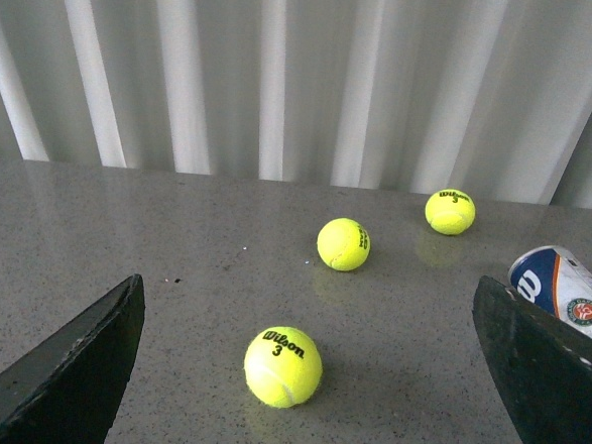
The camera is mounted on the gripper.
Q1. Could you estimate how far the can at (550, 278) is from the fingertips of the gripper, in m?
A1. ~0.404 m

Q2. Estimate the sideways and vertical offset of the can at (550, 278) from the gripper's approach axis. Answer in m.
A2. right: 0.272 m, then down: 0.190 m

